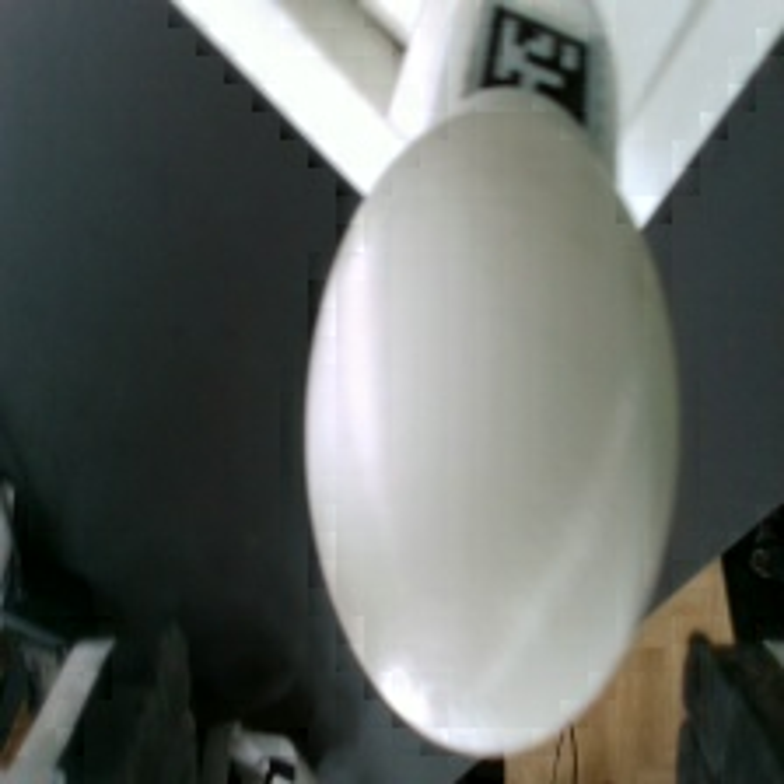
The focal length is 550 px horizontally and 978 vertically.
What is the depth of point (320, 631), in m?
0.414
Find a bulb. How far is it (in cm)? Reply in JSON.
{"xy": [491, 407], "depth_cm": 7.8}
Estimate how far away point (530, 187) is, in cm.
8.2
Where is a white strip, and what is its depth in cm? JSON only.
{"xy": [288, 54], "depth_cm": 18.7}
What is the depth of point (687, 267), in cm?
23.6
